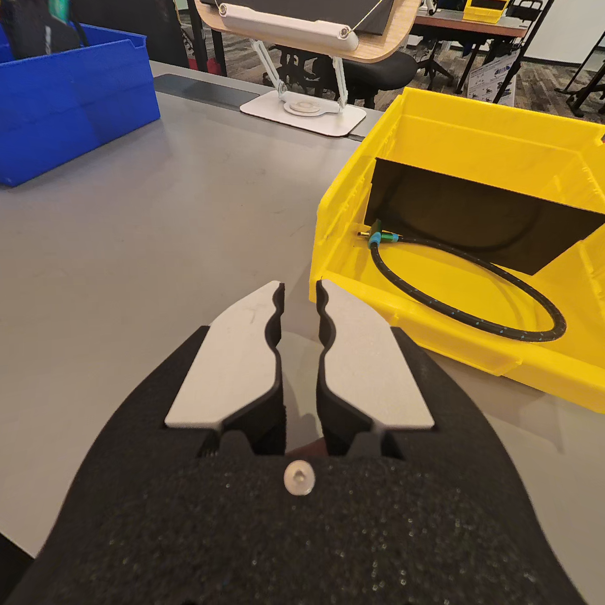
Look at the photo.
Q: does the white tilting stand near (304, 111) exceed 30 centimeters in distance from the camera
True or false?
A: true
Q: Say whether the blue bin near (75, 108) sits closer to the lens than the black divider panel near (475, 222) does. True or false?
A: false
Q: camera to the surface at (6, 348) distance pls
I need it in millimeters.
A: ~188 millimeters
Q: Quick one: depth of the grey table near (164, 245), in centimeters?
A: ~26.4 centimeters
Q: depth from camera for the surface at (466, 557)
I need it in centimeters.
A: ~4.0 centimeters
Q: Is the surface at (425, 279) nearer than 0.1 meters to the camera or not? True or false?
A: false
